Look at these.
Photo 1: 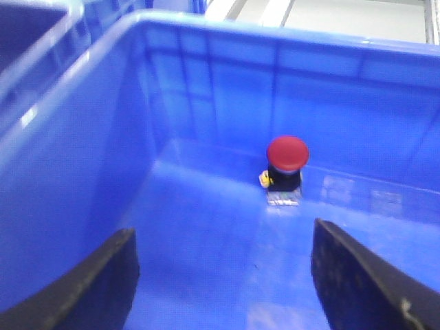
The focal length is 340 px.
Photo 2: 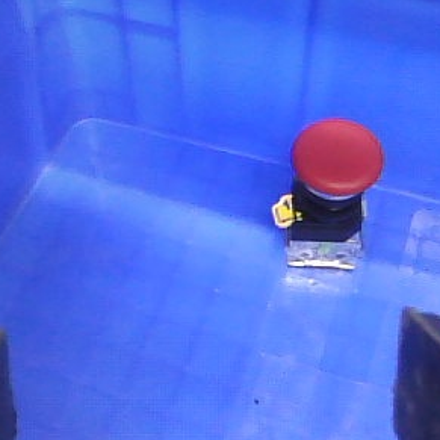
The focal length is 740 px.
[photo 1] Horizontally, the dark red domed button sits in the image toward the right.
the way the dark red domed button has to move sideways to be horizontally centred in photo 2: left.
